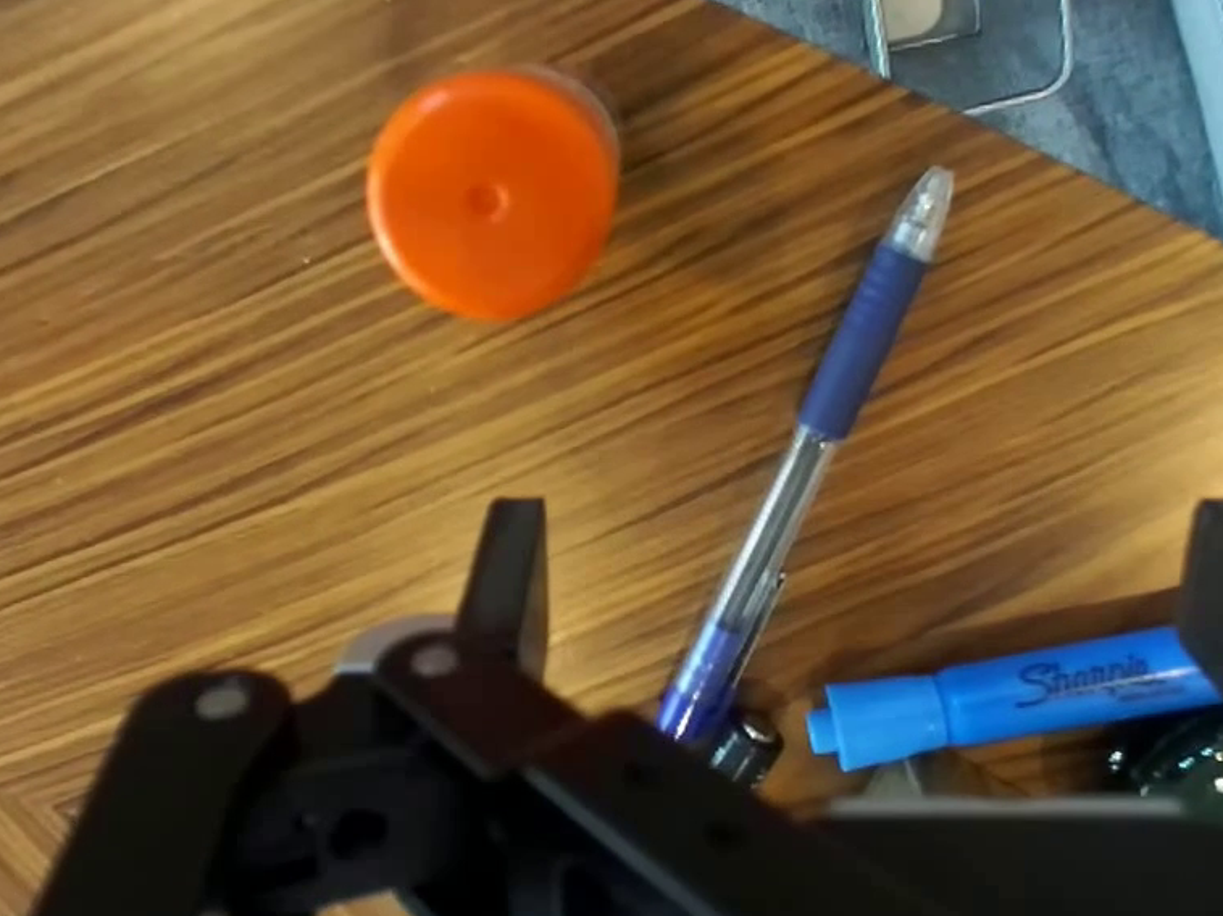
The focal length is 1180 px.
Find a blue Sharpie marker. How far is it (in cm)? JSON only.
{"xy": [1107, 679], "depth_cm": 24.4}
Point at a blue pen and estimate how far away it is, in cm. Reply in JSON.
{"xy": [705, 679], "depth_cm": 25.3}
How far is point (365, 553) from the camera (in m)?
0.25
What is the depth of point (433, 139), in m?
0.12
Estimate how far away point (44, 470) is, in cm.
24.5
